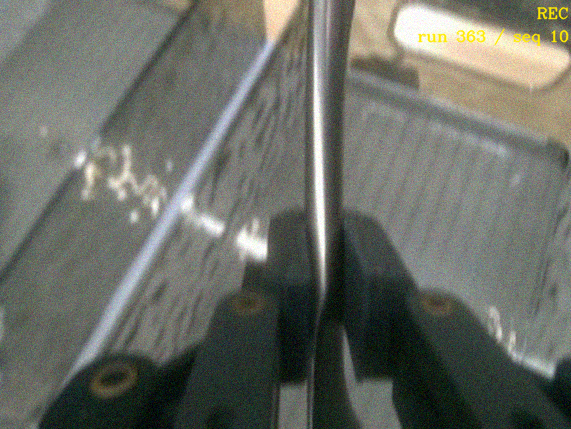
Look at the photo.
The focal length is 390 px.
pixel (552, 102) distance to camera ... 19.1 cm.
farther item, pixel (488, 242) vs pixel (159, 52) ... Pixel (488, 242).
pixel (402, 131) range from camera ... 22.1 cm.
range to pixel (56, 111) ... 23.4 cm.
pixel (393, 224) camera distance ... 20.4 cm.
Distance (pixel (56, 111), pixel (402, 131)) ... 20.6 cm.
